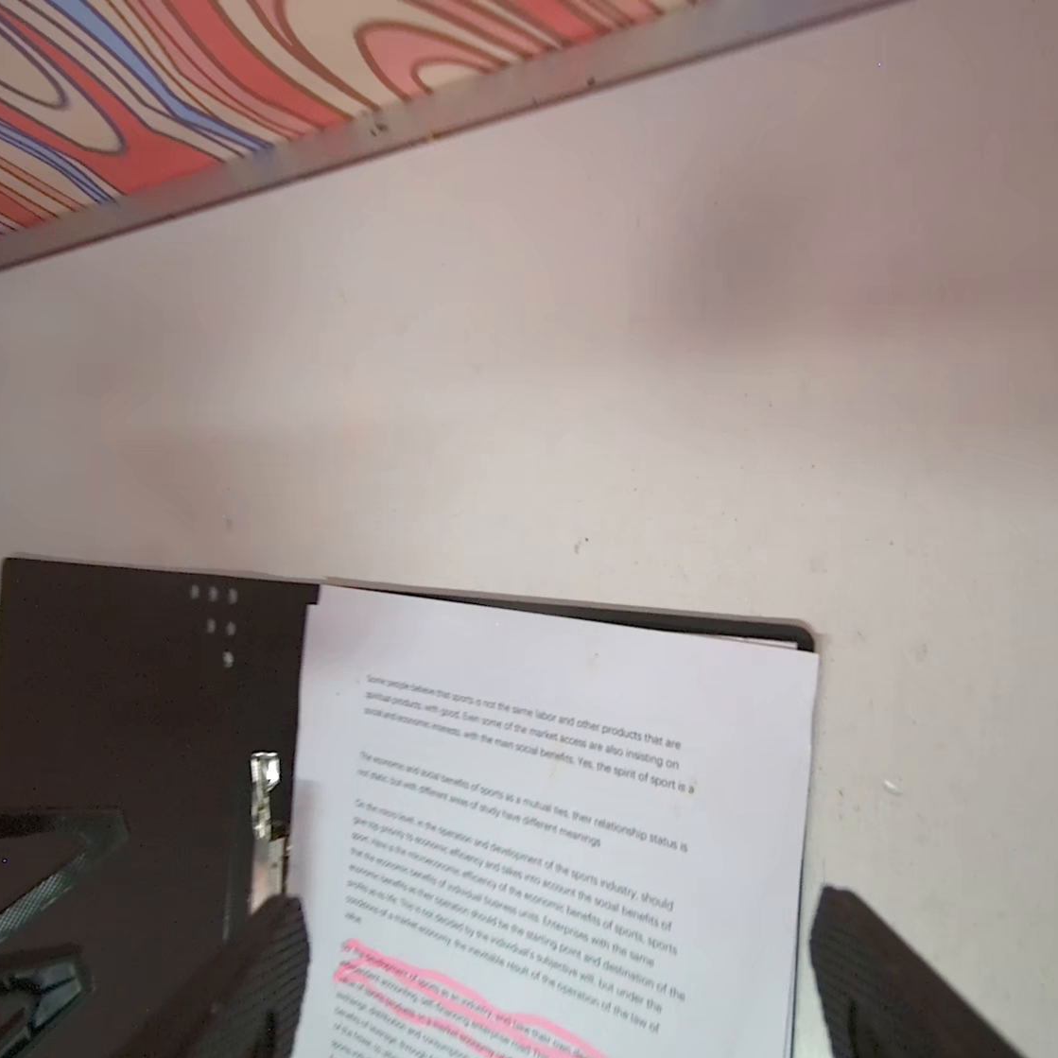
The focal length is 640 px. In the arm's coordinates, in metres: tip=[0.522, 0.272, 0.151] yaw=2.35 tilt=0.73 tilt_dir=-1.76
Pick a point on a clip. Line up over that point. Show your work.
Clip: pixel (265, 816)
Spot straight below the gripper: (723, 769)
Error right in the image ≈ -0.211 m
Error up in the image ≈ -0.034 m
Image right, in the arm's axes = (cos(yaw), sin(yaw)) = (cos(2.35), sin(2.35)) = (-0.703, 0.711)
Image up, in the arm's axes = (-sin(yaw), cos(yaw)) = (-0.711, -0.703)
Move = error right · image right + error up · image up = -0.211 · (-0.703, 0.711) + (-0.034) · (-0.711, -0.703) = (0.173, -0.126) m
Target = tip + move = (0.522, 0.272) + (0.173, -0.126) = (0.695, 0.146) m
Distance to move = √(0.173² + (-0.126)²) = 0.214 m
Lined up to begin with (within 0.02 m)? 0.214 ≥ 0.02, so no
